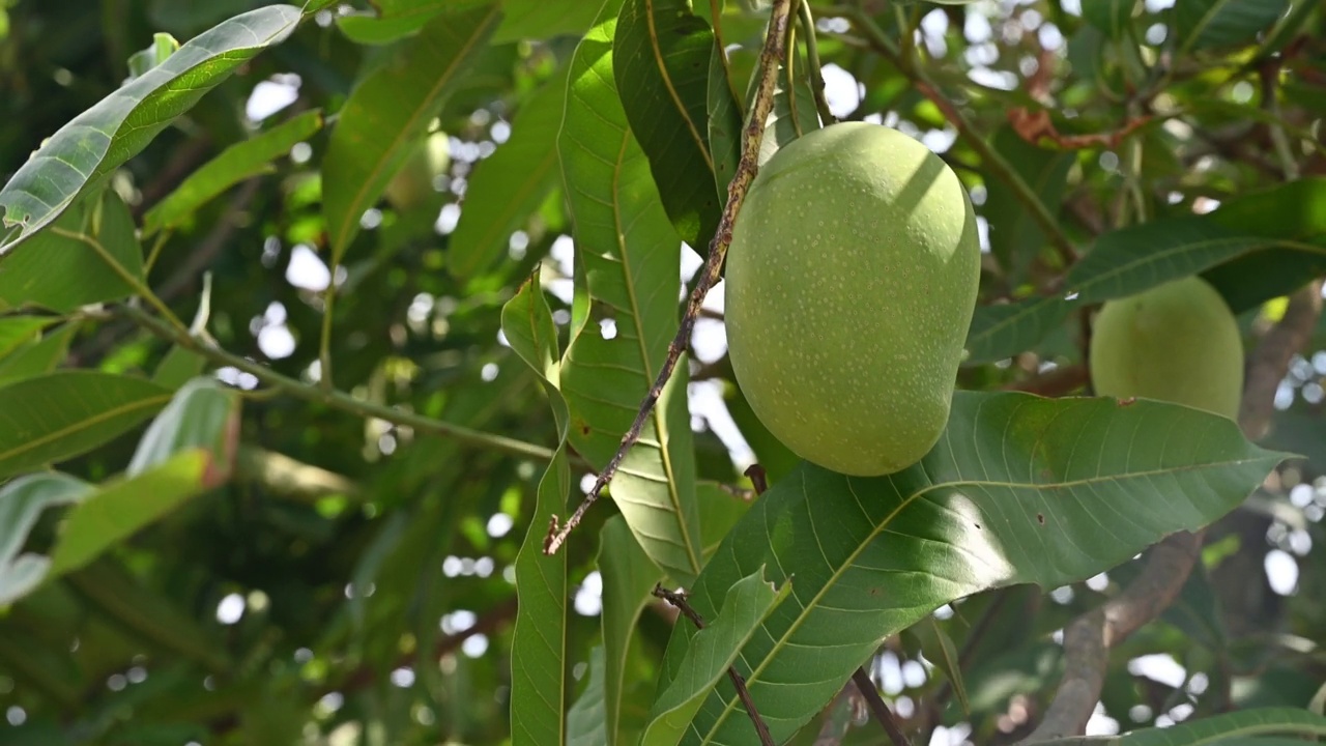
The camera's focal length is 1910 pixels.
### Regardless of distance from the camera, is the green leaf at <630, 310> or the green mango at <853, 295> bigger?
In reality, between the green leaf at <630, 310> and the green mango at <853, 295>, the bigger object is the green leaf.

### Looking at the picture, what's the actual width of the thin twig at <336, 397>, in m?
The thin twig at <336, 397> is roughly 0.006 m across.

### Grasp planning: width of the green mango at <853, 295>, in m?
The green mango at <853, 295> is approximately 0.068 m in width.

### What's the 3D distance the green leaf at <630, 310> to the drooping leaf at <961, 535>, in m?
The vector from the green leaf at <630, 310> to the drooping leaf at <961, 535> has a length of 0.131 m.

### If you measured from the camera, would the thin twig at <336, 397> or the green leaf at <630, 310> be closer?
Measured from the camera, the closer of the thin twig at <336, 397> and the green leaf at <630, 310> is the green leaf.

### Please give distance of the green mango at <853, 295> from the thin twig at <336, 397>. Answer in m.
The estimated distance from the thin twig at <336, 397> to the green mango at <853, 295> is 0.316 m.

